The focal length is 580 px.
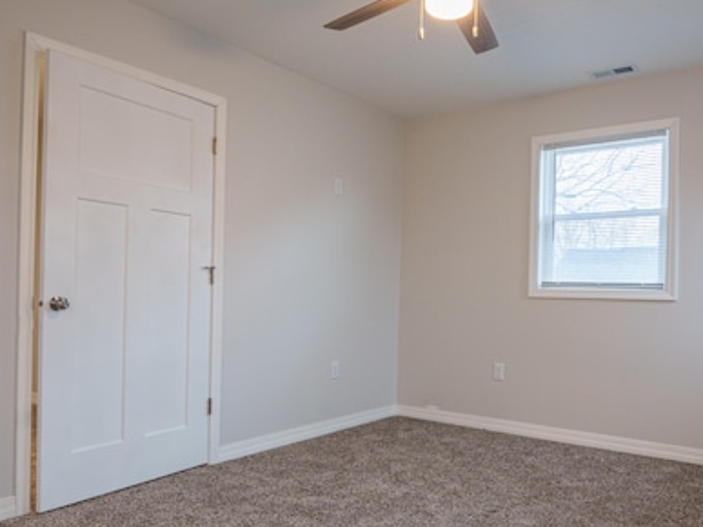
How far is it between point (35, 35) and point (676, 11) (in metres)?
3.04

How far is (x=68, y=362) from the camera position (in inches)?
116

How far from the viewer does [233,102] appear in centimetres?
372

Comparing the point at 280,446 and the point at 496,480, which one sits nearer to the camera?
the point at 496,480

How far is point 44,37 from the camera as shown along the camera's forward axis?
9.65 ft

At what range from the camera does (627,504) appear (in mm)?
2619

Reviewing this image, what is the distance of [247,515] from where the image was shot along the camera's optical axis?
2.67 metres

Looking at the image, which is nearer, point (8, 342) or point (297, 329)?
point (8, 342)

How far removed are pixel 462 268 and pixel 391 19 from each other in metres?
1.98

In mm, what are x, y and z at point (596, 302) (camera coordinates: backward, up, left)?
(-3772, -264, -1671)

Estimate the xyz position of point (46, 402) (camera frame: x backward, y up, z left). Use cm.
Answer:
(-285, -64, 136)

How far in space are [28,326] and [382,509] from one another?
1794mm

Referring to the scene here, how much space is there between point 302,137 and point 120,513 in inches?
98.8

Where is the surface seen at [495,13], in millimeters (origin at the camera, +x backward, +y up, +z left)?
(-3005, 1288, -751)

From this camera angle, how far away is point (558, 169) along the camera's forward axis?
4.10 metres

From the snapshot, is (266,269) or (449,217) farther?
(449,217)

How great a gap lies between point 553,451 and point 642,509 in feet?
3.39

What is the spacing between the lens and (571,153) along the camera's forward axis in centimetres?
404

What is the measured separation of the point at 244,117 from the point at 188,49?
47 centimetres

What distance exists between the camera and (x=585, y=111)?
12.8ft

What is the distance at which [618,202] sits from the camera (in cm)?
377

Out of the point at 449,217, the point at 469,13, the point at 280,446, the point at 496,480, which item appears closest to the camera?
the point at 469,13

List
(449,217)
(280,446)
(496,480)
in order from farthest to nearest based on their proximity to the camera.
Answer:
(449,217)
(280,446)
(496,480)
